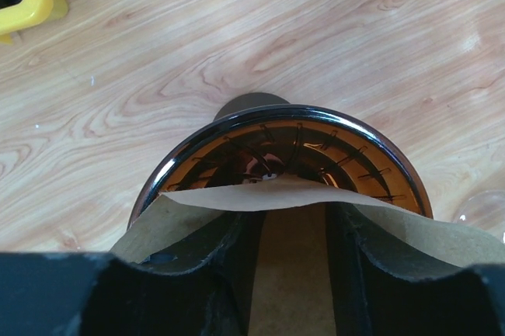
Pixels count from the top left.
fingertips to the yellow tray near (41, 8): 21 cm
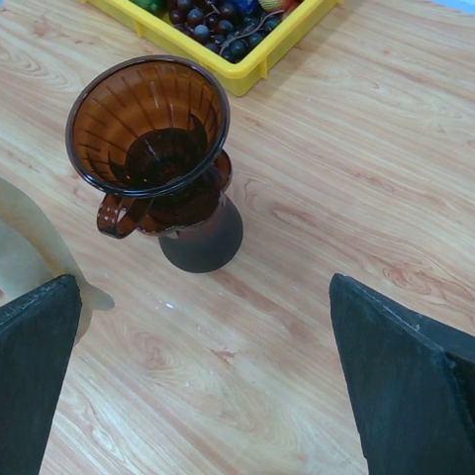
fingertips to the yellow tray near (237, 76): 37 cm
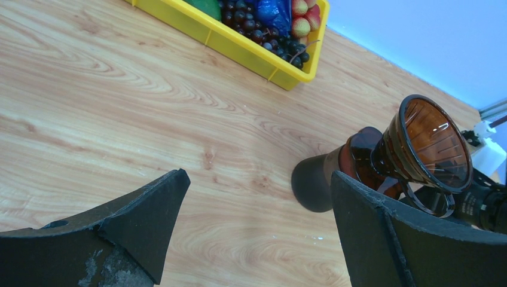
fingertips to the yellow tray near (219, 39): 34 cm
